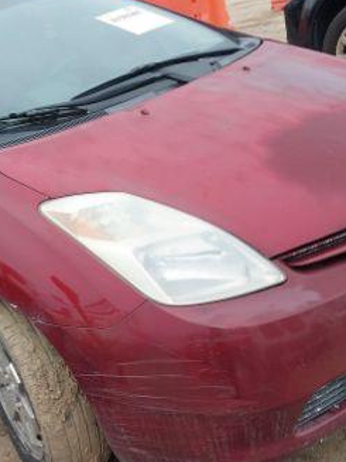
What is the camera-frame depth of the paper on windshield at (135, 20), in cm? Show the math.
Edges: (96, 17), (173, 20)
True size across the view ≈ 32.3 cm
Apparent size = √((173 - 96)² + (20 - 17)²) = 77 px
Focal length ≈ 730 px
Depth = focal length · true size / apparent size = 730 · 32.3 / 77 = 306.2 cm
